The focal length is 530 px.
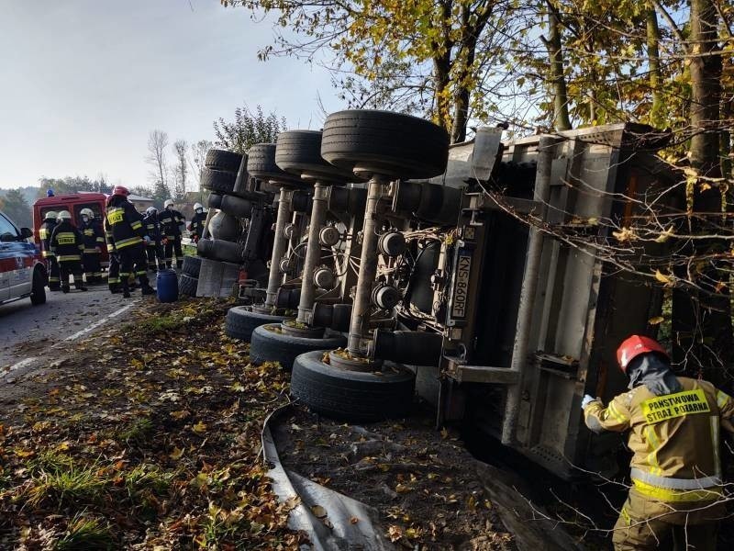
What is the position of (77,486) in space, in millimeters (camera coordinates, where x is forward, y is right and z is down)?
(2838, -1550, 1128)

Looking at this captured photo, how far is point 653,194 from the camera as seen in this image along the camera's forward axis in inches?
144

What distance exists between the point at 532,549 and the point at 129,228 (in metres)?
9.01

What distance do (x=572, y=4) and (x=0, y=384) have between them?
730cm

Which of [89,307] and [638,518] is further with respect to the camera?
[89,307]

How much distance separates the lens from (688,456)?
273 centimetres

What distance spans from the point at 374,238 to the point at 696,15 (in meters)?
2.76

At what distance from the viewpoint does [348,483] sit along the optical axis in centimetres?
334

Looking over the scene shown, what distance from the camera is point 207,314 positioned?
313 inches

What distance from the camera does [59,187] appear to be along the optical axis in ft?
234

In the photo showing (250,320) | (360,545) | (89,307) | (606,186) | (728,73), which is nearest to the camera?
(360,545)

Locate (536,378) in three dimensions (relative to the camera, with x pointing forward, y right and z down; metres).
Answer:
(3.80, 1.21, 0.74)

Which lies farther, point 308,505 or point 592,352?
point 592,352

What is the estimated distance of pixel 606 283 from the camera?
11.5 feet

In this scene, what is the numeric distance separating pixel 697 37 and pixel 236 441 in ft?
14.0

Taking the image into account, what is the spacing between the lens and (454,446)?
3918mm

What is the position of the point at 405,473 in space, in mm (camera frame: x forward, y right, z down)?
(3506, 252, 1308)

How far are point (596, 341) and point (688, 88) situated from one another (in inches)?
106

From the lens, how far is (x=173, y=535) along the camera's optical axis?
2646 millimetres

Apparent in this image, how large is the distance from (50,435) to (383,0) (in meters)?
7.66

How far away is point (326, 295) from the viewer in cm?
579

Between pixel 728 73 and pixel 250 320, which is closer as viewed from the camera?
pixel 728 73

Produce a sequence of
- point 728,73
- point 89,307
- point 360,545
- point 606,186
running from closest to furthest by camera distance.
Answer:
point 360,545
point 606,186
point 728,73
point 89,307
